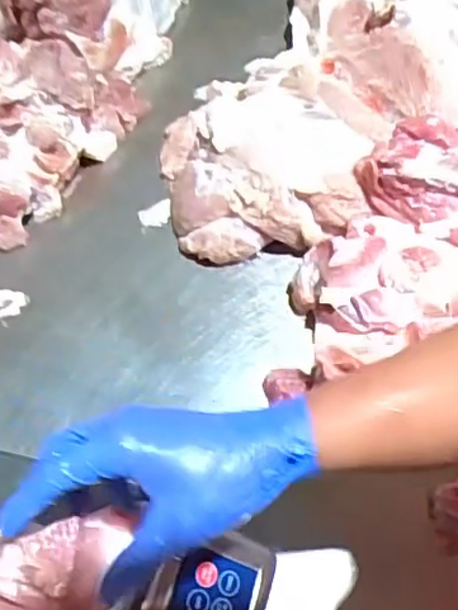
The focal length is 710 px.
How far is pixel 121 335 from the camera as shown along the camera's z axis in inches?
25.78

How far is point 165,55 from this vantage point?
33.34 inches

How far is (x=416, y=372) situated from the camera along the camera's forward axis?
0.381 metres

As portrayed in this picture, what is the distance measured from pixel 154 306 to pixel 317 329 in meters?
0.157

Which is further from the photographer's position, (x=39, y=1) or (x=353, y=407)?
(x=39, y=1)

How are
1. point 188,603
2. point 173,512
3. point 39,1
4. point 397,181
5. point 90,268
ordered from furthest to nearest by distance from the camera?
point 39,1 → point 90,268 → point 397,181 → point 188,603 → point 173,512

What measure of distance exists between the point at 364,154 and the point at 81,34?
324 mm

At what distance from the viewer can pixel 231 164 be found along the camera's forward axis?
67.5 centimetres

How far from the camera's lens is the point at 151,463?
37.3 cm

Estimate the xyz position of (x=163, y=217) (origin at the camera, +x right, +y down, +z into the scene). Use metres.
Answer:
(-0.063, -0.083, 0.722)

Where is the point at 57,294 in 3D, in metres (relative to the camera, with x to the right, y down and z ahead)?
(-0.159, -0.007, 0.693)

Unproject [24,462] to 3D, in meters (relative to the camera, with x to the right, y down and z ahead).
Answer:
(-0.134, 0.104, 0.473)

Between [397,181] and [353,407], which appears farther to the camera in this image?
[397,181]

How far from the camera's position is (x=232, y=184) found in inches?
26.46

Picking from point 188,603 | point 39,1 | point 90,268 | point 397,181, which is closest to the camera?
point 188,603

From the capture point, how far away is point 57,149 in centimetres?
73.1

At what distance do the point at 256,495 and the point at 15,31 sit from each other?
2.050 ft

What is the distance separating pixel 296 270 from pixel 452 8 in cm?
33.6

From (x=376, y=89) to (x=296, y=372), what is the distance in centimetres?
29.8

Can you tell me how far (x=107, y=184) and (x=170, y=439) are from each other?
420 mm

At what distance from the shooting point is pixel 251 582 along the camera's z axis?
480 millimetres

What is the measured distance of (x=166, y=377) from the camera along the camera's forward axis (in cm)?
62.1

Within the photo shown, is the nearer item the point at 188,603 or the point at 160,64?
the point at 188,603
